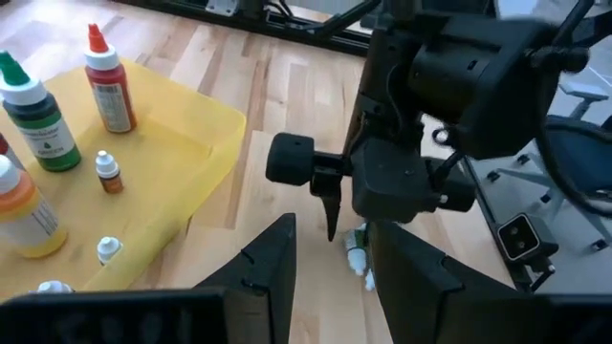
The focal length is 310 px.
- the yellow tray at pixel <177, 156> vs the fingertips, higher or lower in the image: higher
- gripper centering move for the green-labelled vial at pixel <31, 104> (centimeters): 24.1 to the left / 2.3 up
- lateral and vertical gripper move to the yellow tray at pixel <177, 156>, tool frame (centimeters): 16.4 to the left / 4.7 down
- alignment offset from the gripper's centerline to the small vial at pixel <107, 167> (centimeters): 19.7 to the left / 3.5 down
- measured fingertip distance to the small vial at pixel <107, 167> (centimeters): 26.4
